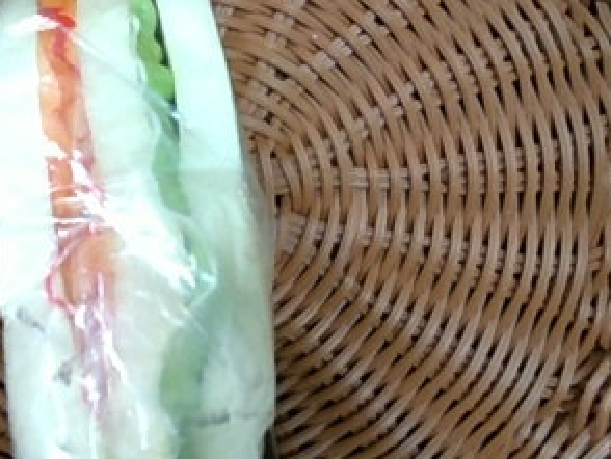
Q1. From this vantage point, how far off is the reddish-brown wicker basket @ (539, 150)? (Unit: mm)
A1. The reddish-brown wicker basket @ (539, 150) lies at roughly 210mm from the camera.

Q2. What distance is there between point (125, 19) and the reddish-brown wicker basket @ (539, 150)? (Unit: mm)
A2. The distance from point (125, 19) to the reddish-brown wicker basket @ (539, 150) is 110mm.

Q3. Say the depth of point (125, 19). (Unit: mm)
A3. From the lens, point (125, 19) is about 162mm away.

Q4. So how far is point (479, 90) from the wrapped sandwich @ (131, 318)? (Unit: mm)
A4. Straight-line distance, point (479, 90) to the wrapped sandwich @ (131, 318): 117mm.

